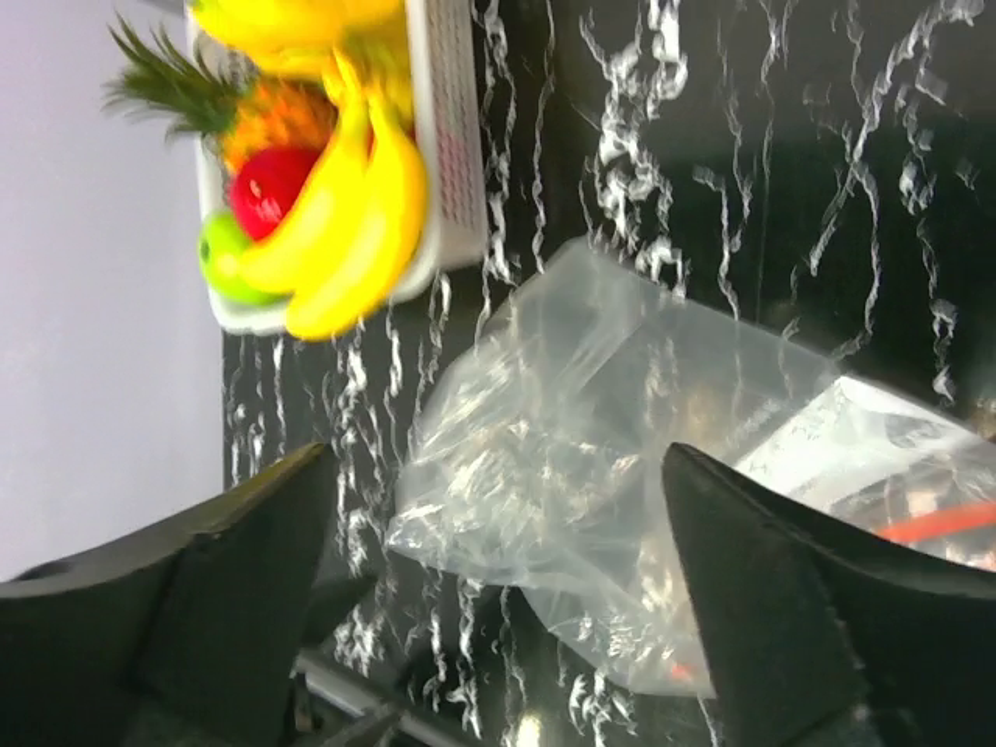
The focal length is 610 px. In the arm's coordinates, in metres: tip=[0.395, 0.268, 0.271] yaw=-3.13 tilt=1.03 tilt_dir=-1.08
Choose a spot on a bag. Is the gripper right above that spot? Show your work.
Bag: pixel (621, 466)
Going straight down, the gripper lands at: (774, 409)
Gap right in the image ≈ -0.098 m
Gap up in the image ≈ -0.040 m
Image right, in the arm's axes = (cos(yaw), sin(yaw)) = (cos(-3.13), sin(-3.13)) = (-1.000, -0.012)
Image up, in the arm's axes = (-sin(yaw), cos(yaw)) = (0.012, -1.000)
Move = gap right * image right + gap up * image up = -0.098 * (-1.000, -0.012) + (-0.040) * (0.012, -1.000) = (0.098, 0.041) m
New position = tip + move = (0.395, 0.268) + (0.098, 0.041) = (0.493, 0.309) m
Distance to move = sqrt(0.098^2 + 0.041^2) = 0.106 m
Lined up (within 0.02 m)? 0.106 >= 0.02, so no
